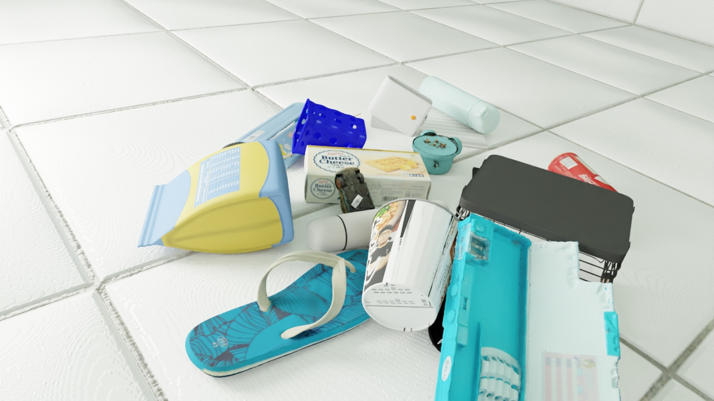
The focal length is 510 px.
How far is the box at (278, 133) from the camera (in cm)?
99.7
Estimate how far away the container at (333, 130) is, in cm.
93.3
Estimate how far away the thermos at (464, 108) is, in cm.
117.0
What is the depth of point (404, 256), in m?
0.557
